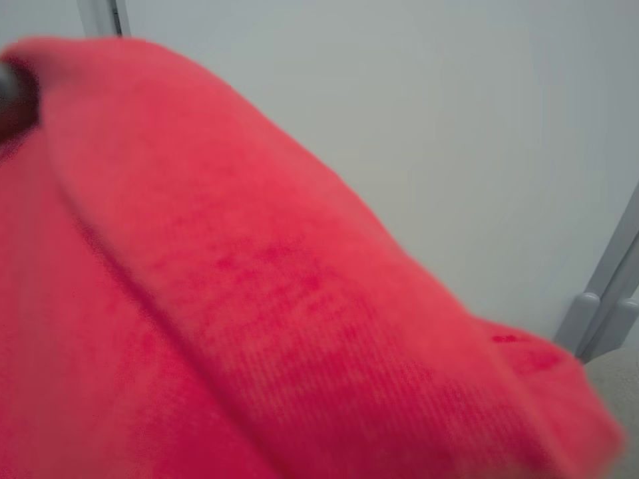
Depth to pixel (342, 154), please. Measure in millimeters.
626 millimeters.
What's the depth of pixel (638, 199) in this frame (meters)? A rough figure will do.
0.50 meters.
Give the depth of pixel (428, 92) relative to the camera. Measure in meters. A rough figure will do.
0.53 meters.
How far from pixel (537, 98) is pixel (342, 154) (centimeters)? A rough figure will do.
32 centimeters.
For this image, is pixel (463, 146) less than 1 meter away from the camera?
Yes.
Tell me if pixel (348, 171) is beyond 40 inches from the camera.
No.
